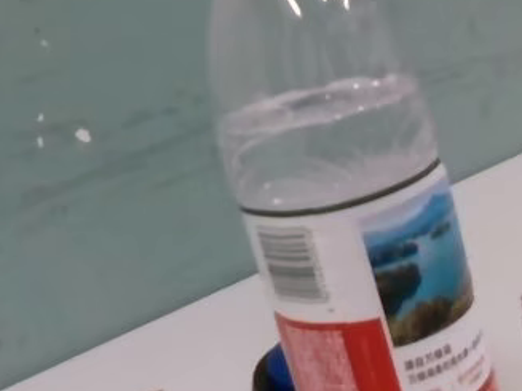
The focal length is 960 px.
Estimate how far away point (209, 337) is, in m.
0.555
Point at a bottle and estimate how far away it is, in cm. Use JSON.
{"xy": [339, 165], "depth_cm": 27.6}
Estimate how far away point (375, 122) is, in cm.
27.8
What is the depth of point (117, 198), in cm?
58.2
